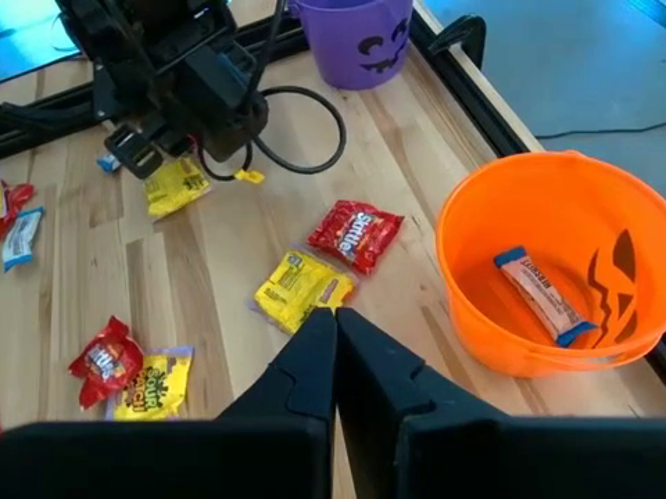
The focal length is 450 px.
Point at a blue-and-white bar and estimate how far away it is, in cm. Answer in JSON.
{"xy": [539, 298], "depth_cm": 35.6}
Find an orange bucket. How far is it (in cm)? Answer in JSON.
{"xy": [565, 262], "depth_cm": 37.1}
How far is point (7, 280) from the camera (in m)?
0.508
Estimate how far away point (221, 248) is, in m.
0.472
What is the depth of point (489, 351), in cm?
31.4
